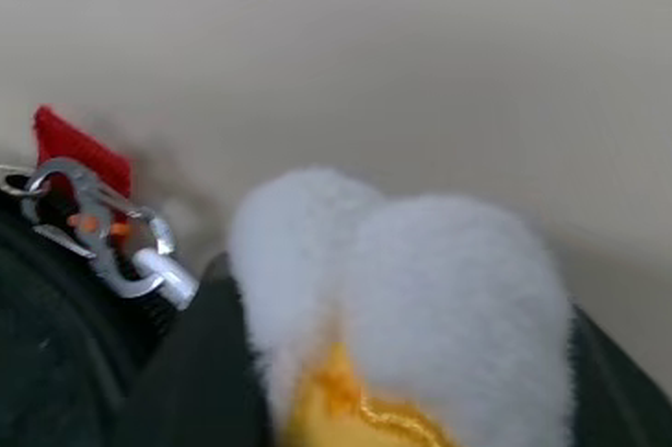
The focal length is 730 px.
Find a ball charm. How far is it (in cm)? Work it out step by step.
Position in the image: (404, 374)
Edge pixels: (268, 410), (573, 389)
Size in the image = √((573 − 268)² + (410 − 389)²) = 306 px
Physical size ≈ 2.7 cm
Distance from the camera = focal length × physical size / size in the image = 730 × 2.7 / 306 = 6.4 cm
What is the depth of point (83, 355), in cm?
9.4
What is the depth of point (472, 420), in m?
0.061
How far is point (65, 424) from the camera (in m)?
0.094
